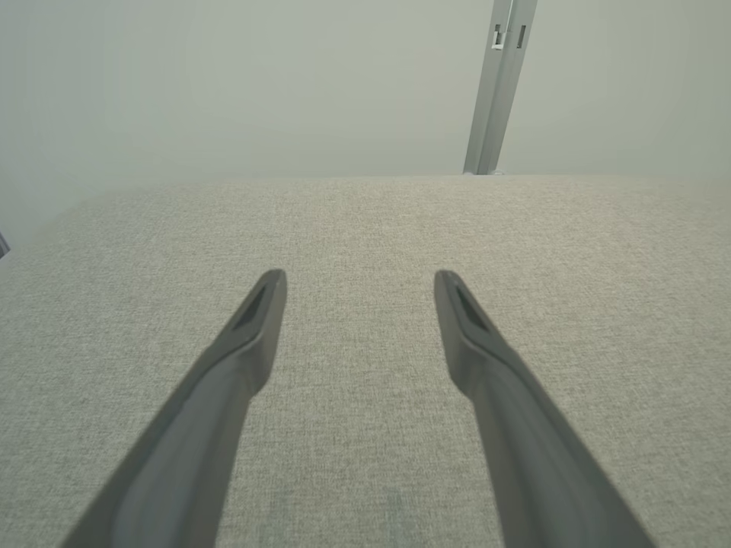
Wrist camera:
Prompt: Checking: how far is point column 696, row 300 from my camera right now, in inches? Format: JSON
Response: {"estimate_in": 10.2}

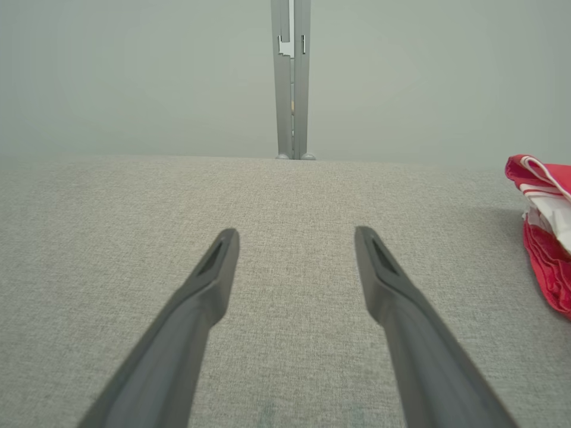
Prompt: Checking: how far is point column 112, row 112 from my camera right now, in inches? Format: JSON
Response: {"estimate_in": 29.0}

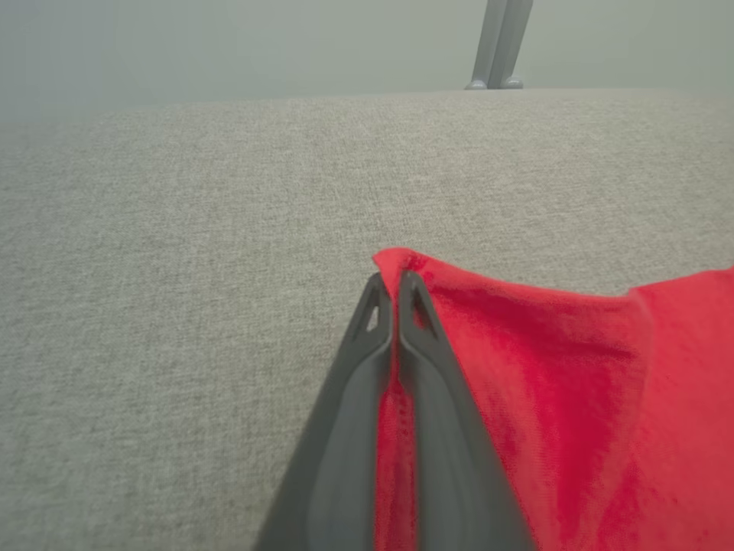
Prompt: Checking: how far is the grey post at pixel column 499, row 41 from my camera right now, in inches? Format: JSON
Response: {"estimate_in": 20.9}

